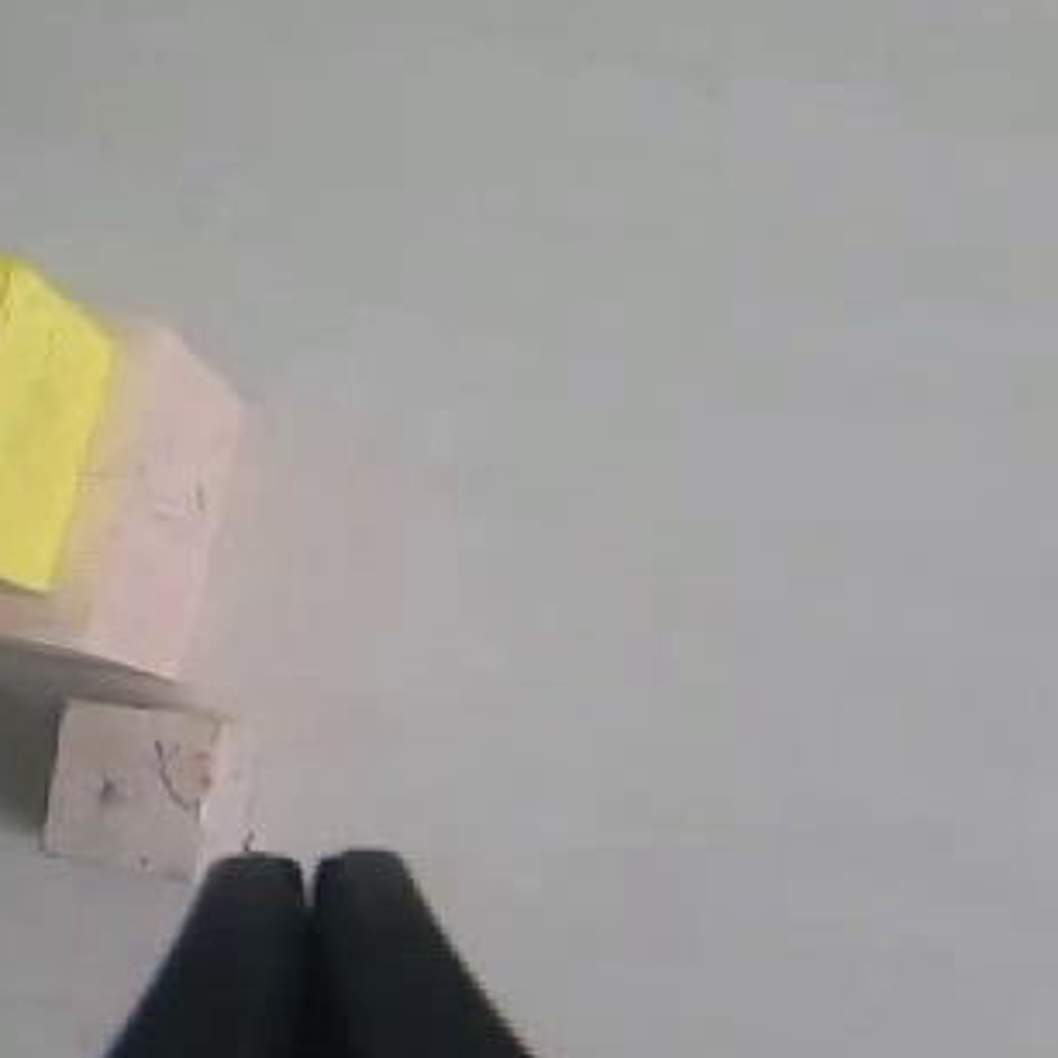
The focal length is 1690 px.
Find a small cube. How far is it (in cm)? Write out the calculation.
Position in the image: (149, 790)
Endpoints: (53, 775), (254, 804)
Apparent size = √((254 - 53)² + (804 - 775)²) = 203 px
Physical size ≈ 5.1 cm
Distance = focal length · physical size / apparent size = 1690 · 5.1 / 203 = 42.5 cm
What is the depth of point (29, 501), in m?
0.370
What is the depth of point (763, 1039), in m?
0.399
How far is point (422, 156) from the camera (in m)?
0.463
